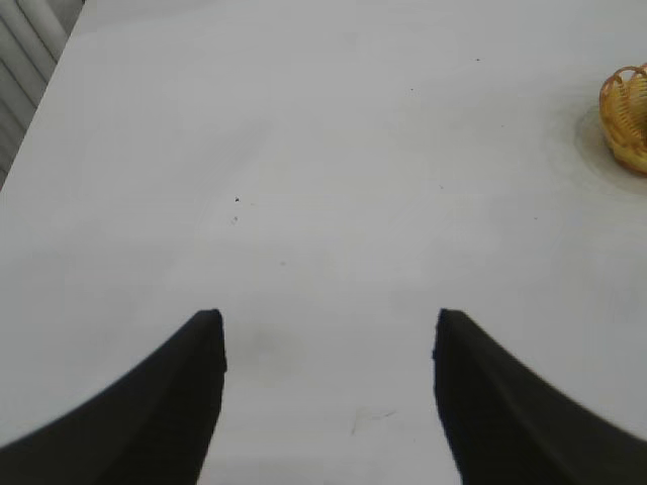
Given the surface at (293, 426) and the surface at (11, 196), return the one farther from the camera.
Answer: surface at (11, 196)
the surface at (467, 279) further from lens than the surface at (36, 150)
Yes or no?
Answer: No.
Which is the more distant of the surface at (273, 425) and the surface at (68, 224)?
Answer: surface at (68, 224)
